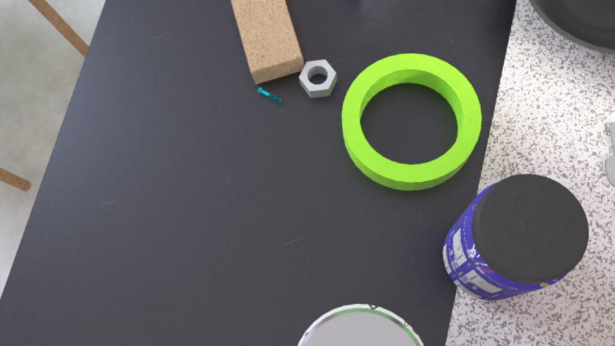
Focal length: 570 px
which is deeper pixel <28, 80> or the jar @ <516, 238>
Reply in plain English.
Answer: Of pixel <28, 80> and the jar @ <516, 238>, the camera is farther from pixel <28, 80>.
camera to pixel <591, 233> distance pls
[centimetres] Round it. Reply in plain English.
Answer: Pixel <591, 233> sits 41 centimeters from the camera.
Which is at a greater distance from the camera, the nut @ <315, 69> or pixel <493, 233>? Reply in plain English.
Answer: In this photo, of the nut @ <315, 69> and pixel <493, 233>, the more distant one is the nut @ <315, 69>.
